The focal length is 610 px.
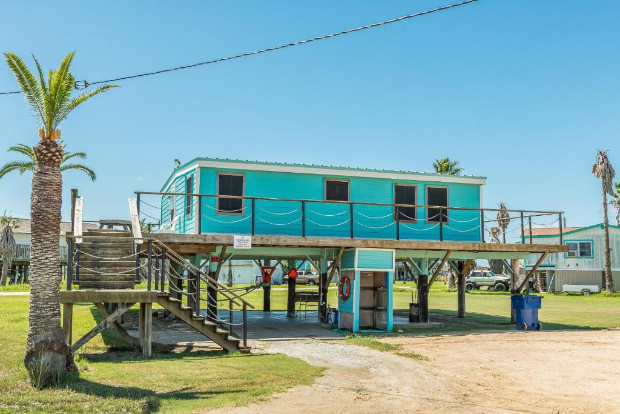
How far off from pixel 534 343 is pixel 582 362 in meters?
3.20

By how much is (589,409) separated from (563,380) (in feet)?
8.17

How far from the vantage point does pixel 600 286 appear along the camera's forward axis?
4853cm

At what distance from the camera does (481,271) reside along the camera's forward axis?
5475cm

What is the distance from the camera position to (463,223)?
73.2 ft

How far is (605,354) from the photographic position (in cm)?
1512

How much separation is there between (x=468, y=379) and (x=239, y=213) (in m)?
10.0

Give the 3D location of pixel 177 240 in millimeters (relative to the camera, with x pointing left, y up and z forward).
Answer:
(3772, -962, 17344)

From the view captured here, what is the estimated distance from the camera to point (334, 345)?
16.3 meters

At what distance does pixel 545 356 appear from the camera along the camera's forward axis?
1479 centimetres

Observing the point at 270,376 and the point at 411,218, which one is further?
the point at 411,218

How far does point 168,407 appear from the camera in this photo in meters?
9.16

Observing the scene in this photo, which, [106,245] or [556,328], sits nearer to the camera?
[106,245]

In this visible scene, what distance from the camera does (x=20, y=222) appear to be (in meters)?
60.2

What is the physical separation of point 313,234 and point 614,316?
15.4 metres

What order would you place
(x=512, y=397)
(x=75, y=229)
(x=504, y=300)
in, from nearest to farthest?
1. (x=512, y=397)
2. (x=75, y=229)
3. (x=504, y=300)

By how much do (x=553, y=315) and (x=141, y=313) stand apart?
65.1ft

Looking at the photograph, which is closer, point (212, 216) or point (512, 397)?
point (512, 397)

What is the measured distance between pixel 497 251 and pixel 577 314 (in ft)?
28.3

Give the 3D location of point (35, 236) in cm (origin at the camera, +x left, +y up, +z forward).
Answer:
(502, -53, 1117)

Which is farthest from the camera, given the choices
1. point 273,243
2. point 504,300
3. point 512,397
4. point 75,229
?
point 504,300

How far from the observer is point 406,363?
44.3ft

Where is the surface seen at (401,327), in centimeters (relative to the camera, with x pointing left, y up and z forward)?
(-307, -405, 2056)
